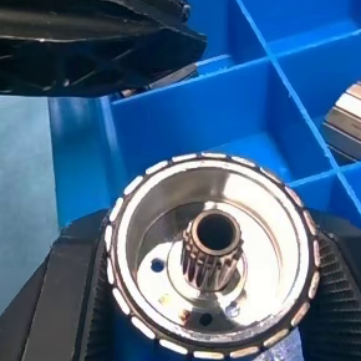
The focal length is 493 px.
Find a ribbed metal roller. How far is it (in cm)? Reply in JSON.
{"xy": [249, 244], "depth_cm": 8.4}
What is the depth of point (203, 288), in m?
0.079
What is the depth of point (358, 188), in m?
0.140
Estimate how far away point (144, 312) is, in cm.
7.5
